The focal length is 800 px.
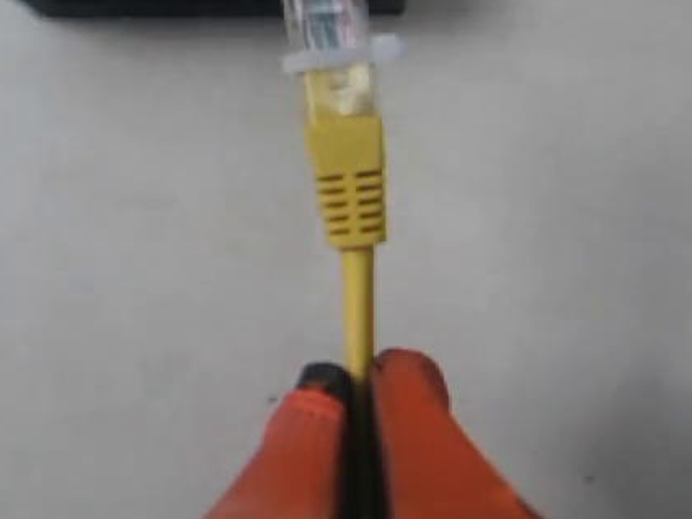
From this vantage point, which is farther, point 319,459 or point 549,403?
point 549,403

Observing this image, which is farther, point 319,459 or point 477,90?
point 477,90

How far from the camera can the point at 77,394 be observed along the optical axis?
18.5 cm

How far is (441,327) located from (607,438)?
0.045 metres

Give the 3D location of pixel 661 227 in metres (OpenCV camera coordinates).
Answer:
(0.073, -0.007, 0.186)

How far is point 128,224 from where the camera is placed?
0.186m

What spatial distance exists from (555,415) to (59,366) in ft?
0.370

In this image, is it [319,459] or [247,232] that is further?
[247,232]

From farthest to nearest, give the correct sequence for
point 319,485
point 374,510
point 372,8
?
point 372,8 > point 374,510 > point 319,485

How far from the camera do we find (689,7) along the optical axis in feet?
0.611

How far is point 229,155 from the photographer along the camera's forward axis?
0.612 feet

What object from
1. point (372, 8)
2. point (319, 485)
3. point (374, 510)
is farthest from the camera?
point (372, 8)

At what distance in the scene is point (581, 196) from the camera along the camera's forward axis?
0.186 m

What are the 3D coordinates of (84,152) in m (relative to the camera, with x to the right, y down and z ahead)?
(-0.061, -0.025, 0.186)

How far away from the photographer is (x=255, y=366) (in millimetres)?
186

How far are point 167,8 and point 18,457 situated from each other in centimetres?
10.6

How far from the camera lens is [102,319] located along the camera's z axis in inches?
7.29

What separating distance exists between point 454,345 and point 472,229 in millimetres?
27

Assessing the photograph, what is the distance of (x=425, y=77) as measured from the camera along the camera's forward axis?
0.187 metres

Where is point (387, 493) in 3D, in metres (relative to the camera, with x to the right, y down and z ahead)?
(0.004, 0.024, 0.086)

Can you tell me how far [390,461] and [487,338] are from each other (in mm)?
101

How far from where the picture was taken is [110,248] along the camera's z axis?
186 millimetres

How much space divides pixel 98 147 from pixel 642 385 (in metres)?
0.136
